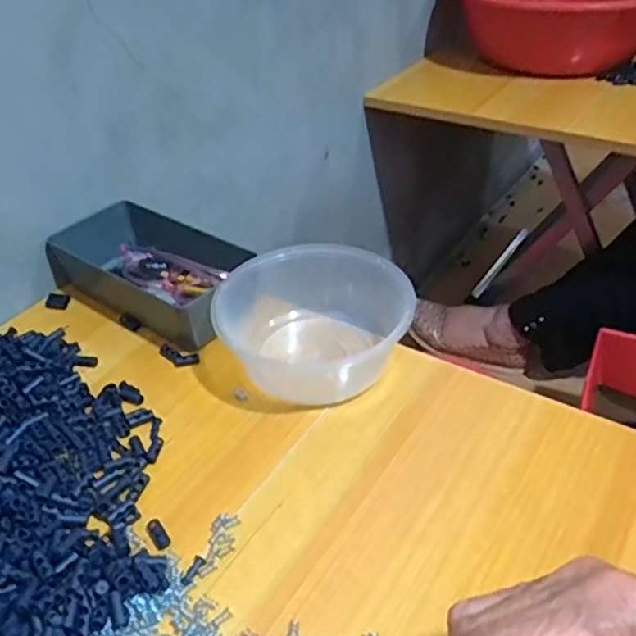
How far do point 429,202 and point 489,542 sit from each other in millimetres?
1174

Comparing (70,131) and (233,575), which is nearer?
(233,575)

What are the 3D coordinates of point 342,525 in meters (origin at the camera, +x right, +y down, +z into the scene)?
(0.015, 0.126, 0.395)

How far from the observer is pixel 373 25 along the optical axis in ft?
3.017

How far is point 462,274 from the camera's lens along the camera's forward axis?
1.494 metres

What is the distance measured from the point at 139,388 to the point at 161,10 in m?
0.351

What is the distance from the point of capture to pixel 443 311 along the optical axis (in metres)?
1.222

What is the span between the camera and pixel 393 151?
137.3 cm

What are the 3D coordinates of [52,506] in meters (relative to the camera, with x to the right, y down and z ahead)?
(-0.162, 0.115, 0.398)

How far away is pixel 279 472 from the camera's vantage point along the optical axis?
0.425 m

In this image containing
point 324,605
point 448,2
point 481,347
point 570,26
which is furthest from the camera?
point 481,347

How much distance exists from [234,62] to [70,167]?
224 millimetres

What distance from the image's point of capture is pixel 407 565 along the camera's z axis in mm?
371

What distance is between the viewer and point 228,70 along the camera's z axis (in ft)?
2.275

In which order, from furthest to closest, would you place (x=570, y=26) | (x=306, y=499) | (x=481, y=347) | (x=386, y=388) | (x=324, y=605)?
(x=481, y=347), (x=570, y=26), (x=386, y=388), (x=306, y=499), (x=324, y=605)

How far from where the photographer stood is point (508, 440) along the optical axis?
1.430 feet

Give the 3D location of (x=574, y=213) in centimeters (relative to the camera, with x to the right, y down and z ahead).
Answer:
(41.0, -16.7, 104.4)

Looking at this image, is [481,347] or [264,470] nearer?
[264,470]

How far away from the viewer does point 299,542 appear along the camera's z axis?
0.387 m

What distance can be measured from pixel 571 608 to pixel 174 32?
587 millimetres

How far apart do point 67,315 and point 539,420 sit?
0.395 metres

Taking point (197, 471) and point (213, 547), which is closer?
point (213, 547)

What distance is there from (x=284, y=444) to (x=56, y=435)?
0.158 metres
